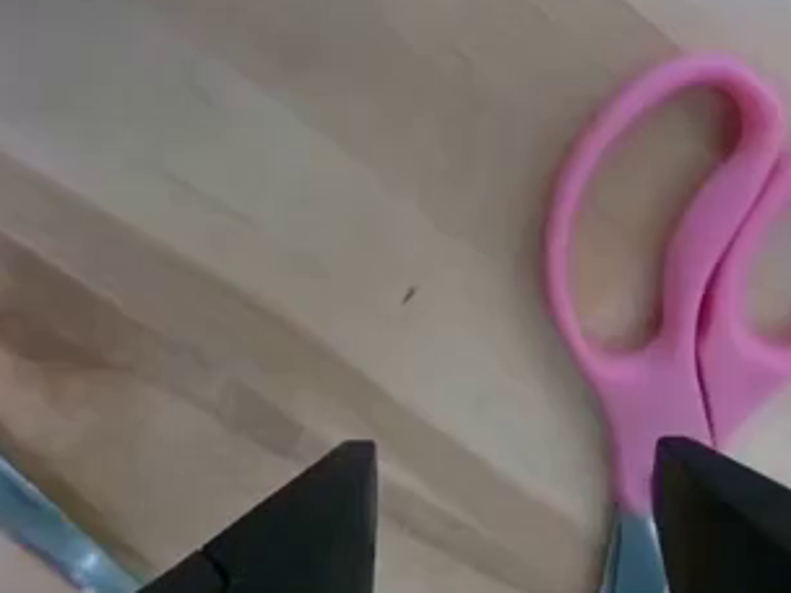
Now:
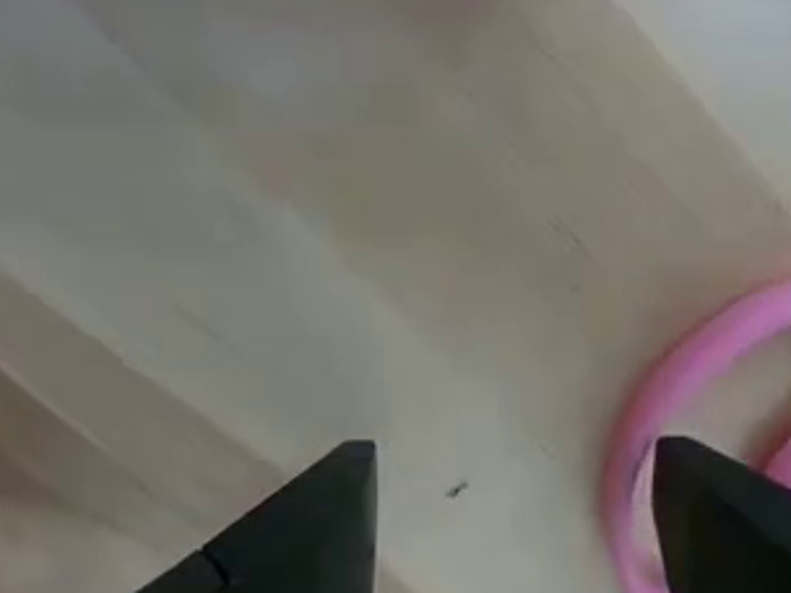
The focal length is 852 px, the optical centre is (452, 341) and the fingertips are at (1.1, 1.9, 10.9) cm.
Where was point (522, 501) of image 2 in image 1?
[469, 297]
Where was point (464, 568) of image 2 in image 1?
[431, 368]
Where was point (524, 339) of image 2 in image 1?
[446, 154]
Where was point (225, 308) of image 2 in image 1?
[204, 171]
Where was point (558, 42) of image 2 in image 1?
out of view
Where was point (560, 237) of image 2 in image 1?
[458, 61]
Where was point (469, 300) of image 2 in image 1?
[394, 129]
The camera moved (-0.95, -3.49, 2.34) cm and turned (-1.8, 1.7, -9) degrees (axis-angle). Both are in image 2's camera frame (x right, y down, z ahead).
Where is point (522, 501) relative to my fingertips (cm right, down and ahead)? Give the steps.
Match in image 1: (469, 297)
Lens distortion: small
Corrected for the turn = (469, 297) rotated by (1.8, -1.7, 9) degrees = (453, 271)
Shift in y = 271 - 501 = -230 px
Pixels from centre = 271 - 341 = -70 px
Depth = (focal length * move down - pixels from centre * move ahead) / shift = (852 * (-3.49) - (-70) * 2.34) / (-230) = (-2973.48 - (-163.8)) / (-230) = -2809.68 / (-230) = 12.2 cm
Right of the camera = (x - centre x) * depth / focal length = (522 - 452) * 12.2 / 852 = 1.0 cm
Down from the camera = (y - centre y) * depth / focal length = (501 - 341) * 12.2 / 852 = 2.3 cm
From the fingertips = (right, down, depth) - fingertips = (1.0, 2.3, 12.2) - (1.1, 1.9, 10.9) = (-0.1, 0.4, 1.3) cm
Between the fingers? maybe
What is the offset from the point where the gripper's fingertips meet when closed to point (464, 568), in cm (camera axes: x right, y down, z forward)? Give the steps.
Match in image 1: (431, 368)
Lens distortion: small
Corrected for the turn = (431, 368) rotated by (1.8, -1.7, 9) degrees = (404, 336)
Shift in y = 336 - 568 = -232 px
Pixels from centre = 336 - 341 = -5 px
Depth = (focal length * move down - pixels from centre * move ahead) / shift = (852 * (-3.49) - (-5) * 2.34) / (-232) = (-2973.48 - (-11.7)) / (-232) = -2961.78 / (-232) = 12.8 cm
Right of the camera = (x - centre x) * depth / focal length = (464 - 452) * 12.8 / 852 = 0.2 cm
Down from the camera = (y - centre y) * depth / focal length = (568 - 341) * 12.8 / 852 = 3.4 cm
From the fingertips = (right, down, depth) - fingertips = (0.2, 3.4, 12.8) - (1.1, 1.9, 10.9) = (-0.9, 1.5, 1.9) cm
Between the fingers? no
